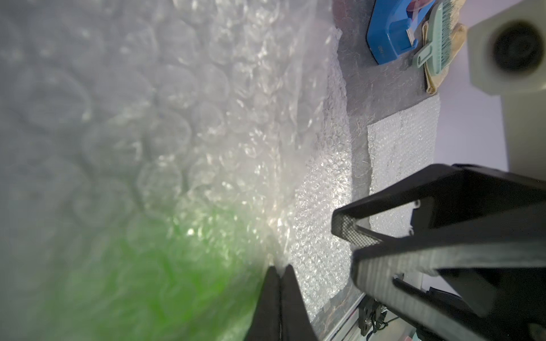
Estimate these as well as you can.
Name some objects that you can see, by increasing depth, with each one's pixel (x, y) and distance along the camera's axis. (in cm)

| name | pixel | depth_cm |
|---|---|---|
| green object | [436, 52] | 36.5 |
| beige cloth | [459, 33] | 43.8 |

